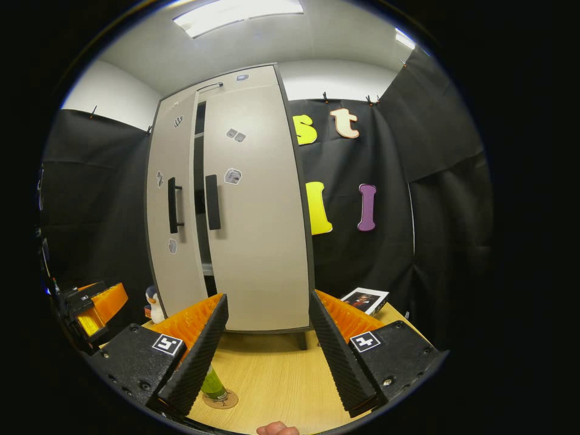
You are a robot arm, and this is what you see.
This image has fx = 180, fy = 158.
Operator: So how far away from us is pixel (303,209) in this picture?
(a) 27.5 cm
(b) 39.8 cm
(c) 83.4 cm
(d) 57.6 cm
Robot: (b) 39.8 cm
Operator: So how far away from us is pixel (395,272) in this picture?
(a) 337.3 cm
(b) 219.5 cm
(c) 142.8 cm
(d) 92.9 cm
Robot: (d) 92.9 cm
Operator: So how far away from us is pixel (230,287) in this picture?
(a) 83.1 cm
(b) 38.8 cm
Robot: (b) 38.8 cm
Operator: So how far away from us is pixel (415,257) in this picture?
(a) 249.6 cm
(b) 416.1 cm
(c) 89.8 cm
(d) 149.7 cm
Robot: (c) 89.8 cm
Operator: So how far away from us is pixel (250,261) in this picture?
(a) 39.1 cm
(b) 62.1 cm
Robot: (a) 39.1 cm
